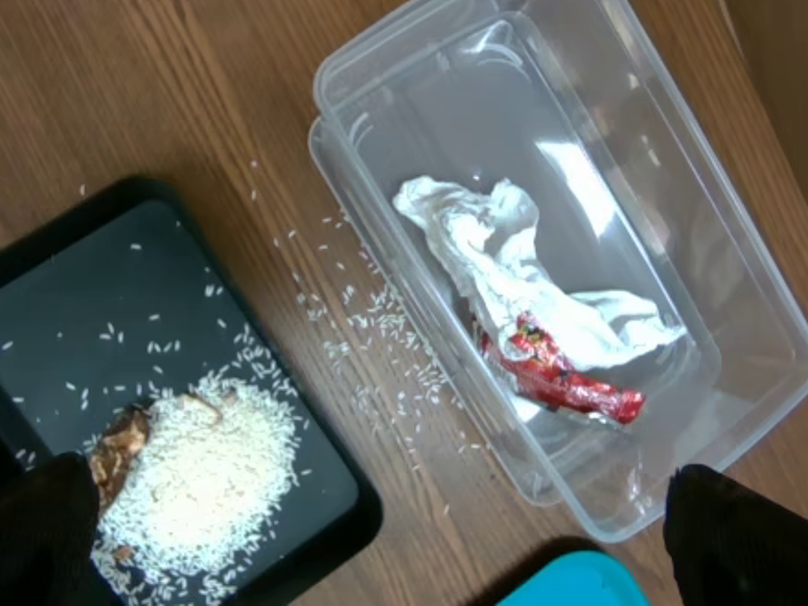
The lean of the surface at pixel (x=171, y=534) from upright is 88°.
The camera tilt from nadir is 13°.
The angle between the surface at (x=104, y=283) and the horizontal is 1°.
